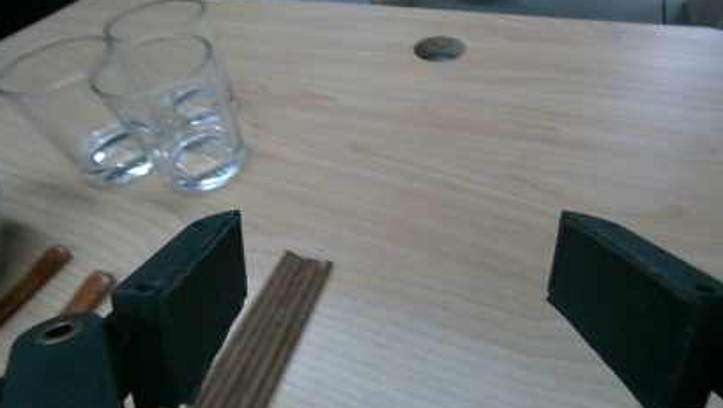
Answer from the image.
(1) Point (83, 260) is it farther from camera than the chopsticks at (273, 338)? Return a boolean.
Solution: True
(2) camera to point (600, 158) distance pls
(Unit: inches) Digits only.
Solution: 10.2
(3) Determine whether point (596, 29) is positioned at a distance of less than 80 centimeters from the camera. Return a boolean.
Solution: True
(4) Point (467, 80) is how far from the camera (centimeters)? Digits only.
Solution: 33.2
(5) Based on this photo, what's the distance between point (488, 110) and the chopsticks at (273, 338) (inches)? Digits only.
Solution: 9.1
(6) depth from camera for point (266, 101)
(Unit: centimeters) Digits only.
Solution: 34.2
